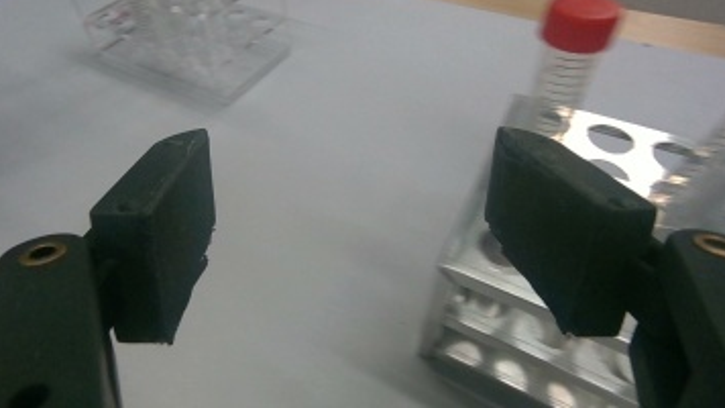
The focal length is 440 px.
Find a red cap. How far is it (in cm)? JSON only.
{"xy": [581, 17], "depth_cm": 12.7}
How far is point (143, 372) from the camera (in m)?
0.194
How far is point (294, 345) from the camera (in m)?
0.199
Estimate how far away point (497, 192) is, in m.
0.096
